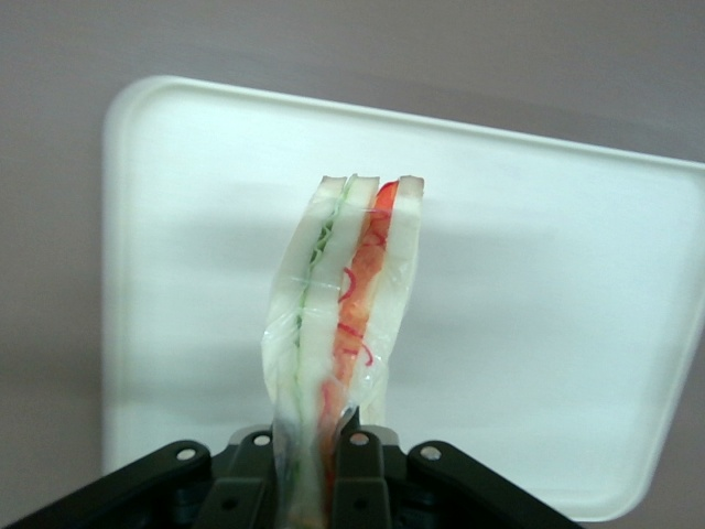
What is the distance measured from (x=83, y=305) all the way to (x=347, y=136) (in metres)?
0.183

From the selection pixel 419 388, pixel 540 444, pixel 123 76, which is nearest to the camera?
pixel 123 76

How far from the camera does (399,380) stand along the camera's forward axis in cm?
28.4

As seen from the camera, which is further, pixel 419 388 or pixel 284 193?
pixel 419 388

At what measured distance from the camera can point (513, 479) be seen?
1.035 ft

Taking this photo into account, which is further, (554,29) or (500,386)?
(500,386)

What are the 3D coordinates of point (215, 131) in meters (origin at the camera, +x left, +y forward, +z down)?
(0.077, 0.233, -0.076)

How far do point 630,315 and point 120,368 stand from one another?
338 mm

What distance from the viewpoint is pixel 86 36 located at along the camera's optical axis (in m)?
0.218

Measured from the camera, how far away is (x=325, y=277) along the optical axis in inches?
5.27

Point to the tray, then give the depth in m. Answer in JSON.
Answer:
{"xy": [529, 331], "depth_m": 0.288}

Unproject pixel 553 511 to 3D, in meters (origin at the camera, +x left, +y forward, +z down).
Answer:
(-0.042, 0.090, 0.051)

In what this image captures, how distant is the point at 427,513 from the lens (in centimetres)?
10.6

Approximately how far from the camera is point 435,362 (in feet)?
0.932

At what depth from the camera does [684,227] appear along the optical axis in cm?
28.5

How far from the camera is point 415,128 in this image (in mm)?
247

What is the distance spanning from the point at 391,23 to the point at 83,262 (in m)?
0.220

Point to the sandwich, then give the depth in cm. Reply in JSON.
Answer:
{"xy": [343, 331], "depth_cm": 12.8}

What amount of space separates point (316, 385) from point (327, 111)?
16.9cm
